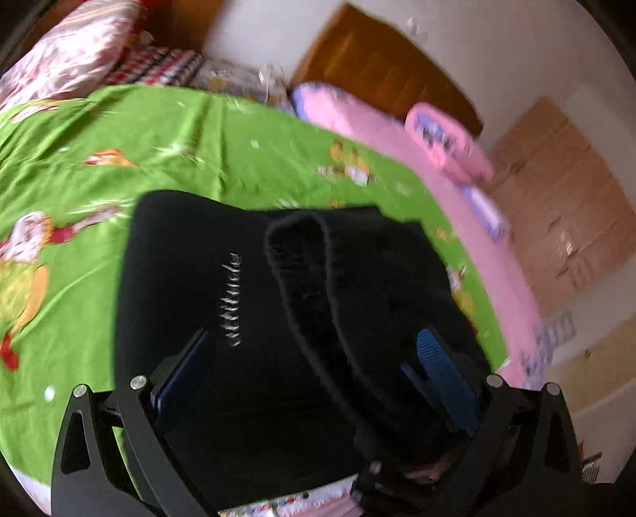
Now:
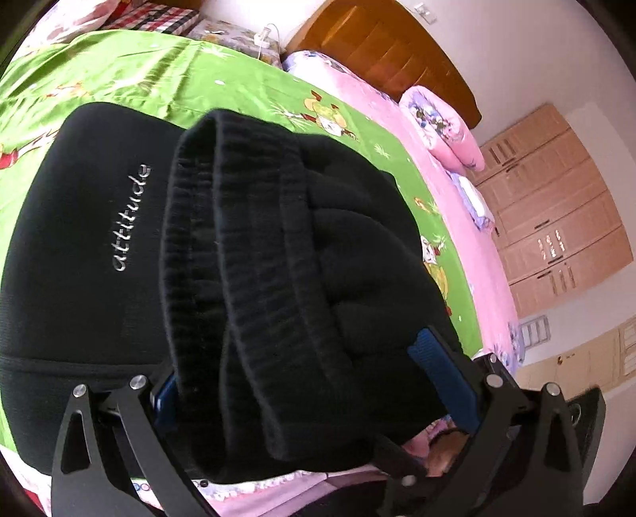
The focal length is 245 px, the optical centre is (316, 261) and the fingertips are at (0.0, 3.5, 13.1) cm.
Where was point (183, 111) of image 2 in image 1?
[233, 181]
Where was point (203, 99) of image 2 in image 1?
[247, 167]
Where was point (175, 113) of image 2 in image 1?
[227, 185]
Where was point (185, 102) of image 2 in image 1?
[231, 171]
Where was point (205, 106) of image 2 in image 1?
[252, 175]
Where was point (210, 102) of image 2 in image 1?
[254, 169]
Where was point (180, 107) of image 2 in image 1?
[230, 177]
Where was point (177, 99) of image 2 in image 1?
[224, 168]
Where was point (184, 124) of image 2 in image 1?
[242, 198]
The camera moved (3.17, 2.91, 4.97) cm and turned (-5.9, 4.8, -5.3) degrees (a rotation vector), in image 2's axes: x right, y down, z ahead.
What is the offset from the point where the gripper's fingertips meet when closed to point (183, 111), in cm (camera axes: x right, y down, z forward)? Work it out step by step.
Same point in image 1: (233, 181)
Lens distortion: too large to triangulate
Estimated depth ≈ 18.7 cm
Right of the camera ≈ -13.5 cm
Down from the camera ≈ -15.3 cm
Offset = (right, down, depth) − fingertips = (-13.5, -15.3, 18.7) − (0.0, 3.5, 13.1) = (-13.5, -18.8, 5.6) cm
If I closed now, would that point be between the fingertips? no
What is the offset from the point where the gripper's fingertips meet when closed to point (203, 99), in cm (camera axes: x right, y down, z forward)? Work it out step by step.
Same point in image 1: (247, 167)
Lens distortion: too large to triangulate
Estimated depth ≈ 21.1 cm
Right of the camera ≈ -12.8 cm
Down from the camera ≈ -18.4 cm
Offset = (right, down, depth) − fingertips = (-12.8, -18.4, 21.1) − (0.0, 3.5, 13.1) = (-12.8, -21.9, 8.0) cm
If I closed now, would that point be between the fingertips? no
